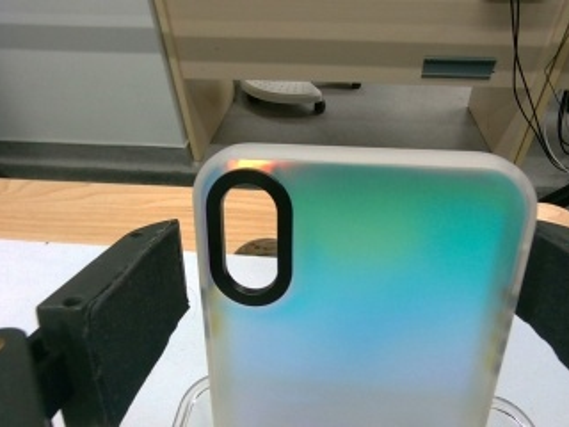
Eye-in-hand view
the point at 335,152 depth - 3 inches
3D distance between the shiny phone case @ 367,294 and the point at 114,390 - 2 inches
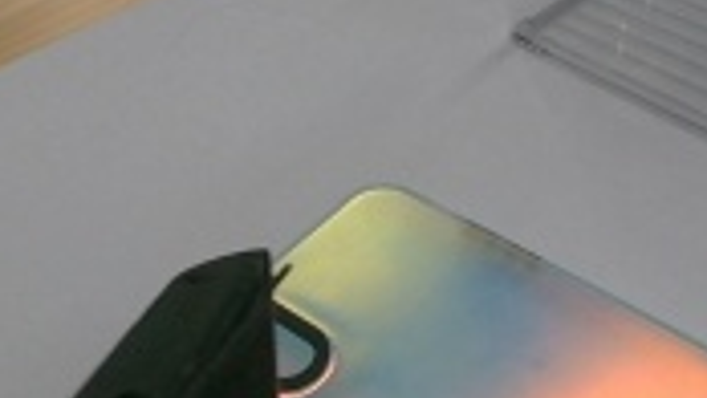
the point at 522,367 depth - 8 inches
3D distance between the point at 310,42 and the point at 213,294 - 9 inches
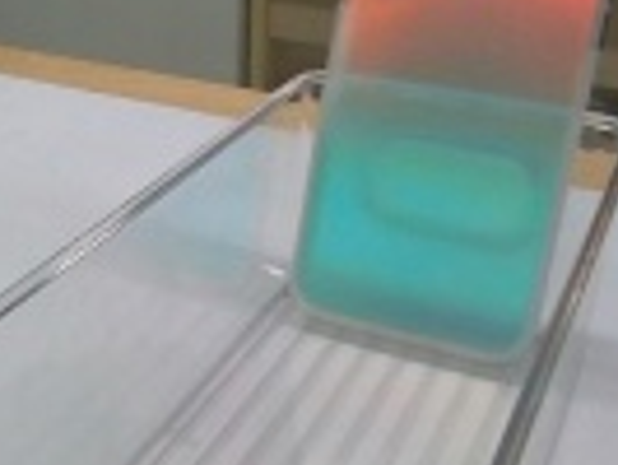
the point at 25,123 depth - 18 inches
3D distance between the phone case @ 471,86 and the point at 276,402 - 4 inches
